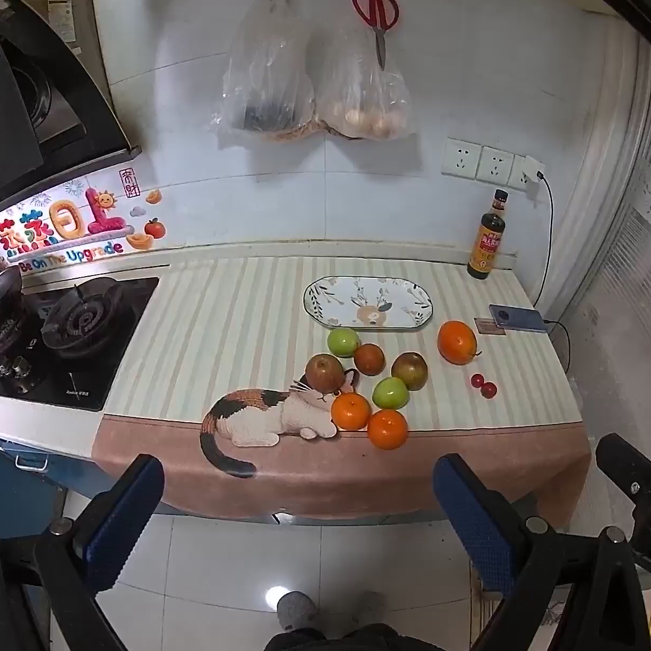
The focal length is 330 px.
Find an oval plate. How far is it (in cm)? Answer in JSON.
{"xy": [367, 304], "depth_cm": 69.4}
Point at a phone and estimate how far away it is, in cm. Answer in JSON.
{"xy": [516, 318], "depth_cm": 65.7}
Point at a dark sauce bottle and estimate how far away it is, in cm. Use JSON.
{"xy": [487, 237], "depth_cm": 65.8}
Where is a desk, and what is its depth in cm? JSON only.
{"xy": [216, 338], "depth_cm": 66.4}
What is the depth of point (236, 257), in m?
0.827
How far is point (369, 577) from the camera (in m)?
0.982
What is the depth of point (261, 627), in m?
0.878
